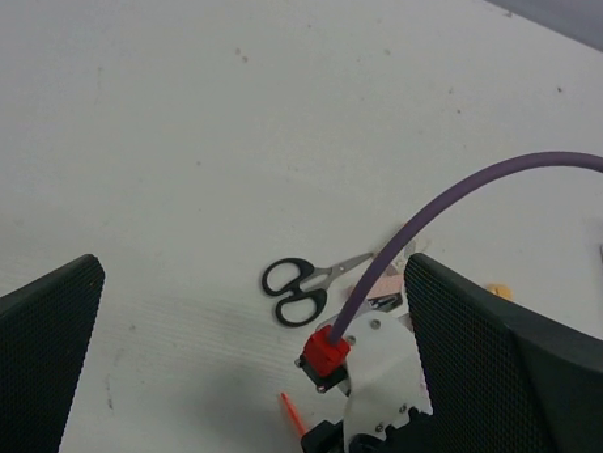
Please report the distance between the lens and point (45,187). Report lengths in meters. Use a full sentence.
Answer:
Point (45,187) sits 0.392 m from the camera.
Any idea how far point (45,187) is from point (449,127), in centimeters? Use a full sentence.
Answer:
The real-world distance between point (45,187) and point (449,127) is approximately 42.7 cm.
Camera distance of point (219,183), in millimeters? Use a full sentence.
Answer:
Measured from the camera, point (219,183) is 451 mm away.
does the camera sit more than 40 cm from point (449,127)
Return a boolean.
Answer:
True
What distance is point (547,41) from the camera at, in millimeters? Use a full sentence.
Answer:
Point (547,41) appears at a camera distance of 720 mm.
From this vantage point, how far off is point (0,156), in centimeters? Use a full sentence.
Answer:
From the viewpoint of this photo, point (0,156) is 38.6 cm away.
